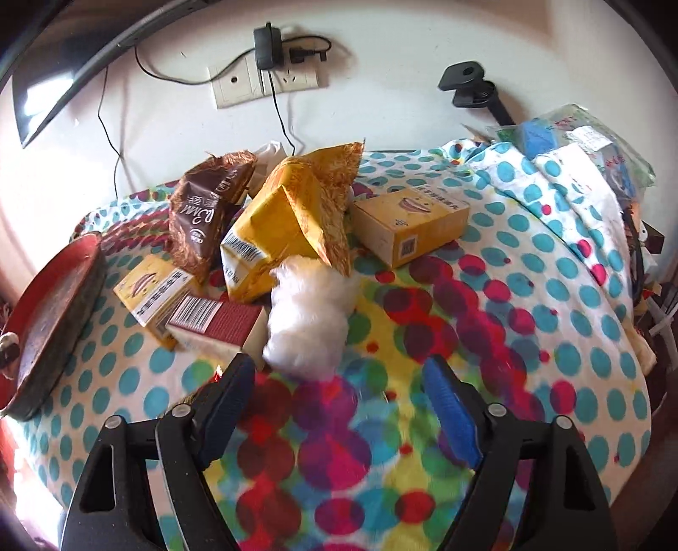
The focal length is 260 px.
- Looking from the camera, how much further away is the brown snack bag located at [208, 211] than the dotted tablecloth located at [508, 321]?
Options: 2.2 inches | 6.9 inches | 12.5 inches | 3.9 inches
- 2.2 inches
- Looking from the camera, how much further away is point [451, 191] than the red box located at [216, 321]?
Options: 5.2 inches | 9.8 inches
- 5.2 inches
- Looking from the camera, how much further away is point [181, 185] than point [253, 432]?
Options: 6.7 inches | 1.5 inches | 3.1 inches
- 3.1 inches
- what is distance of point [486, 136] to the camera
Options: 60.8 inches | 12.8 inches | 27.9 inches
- 12.8 inches
